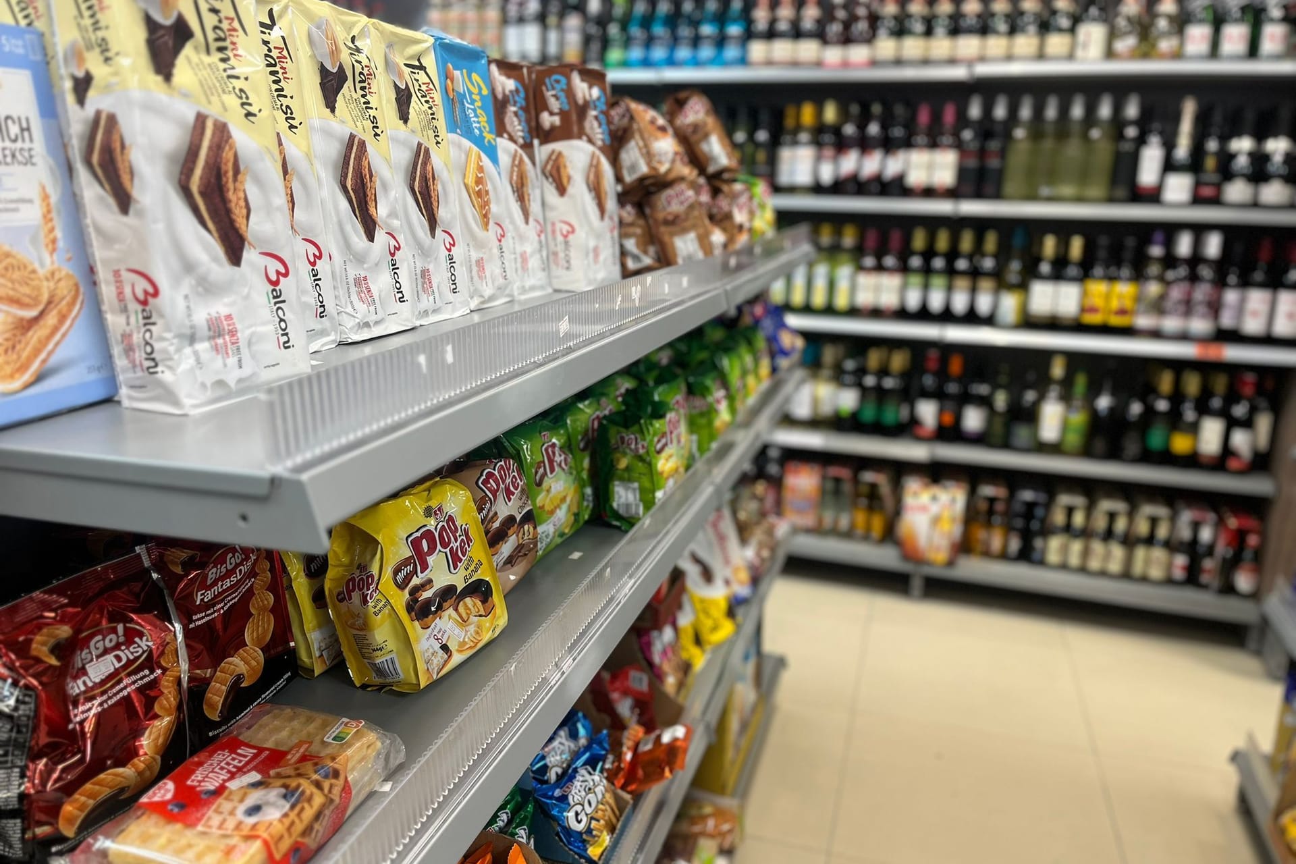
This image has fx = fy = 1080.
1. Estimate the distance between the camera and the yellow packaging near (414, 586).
approx. 832 millimetres
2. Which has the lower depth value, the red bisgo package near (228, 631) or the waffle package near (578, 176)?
the red bisgo package
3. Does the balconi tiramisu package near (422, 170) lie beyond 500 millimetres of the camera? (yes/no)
yes
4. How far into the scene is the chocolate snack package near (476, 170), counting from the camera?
approx. 959 millimetres
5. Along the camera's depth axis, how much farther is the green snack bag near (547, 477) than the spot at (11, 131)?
approx. 425 millimetres
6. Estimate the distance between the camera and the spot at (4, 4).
approx. 648 millimetres
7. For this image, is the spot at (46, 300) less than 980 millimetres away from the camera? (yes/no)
yes
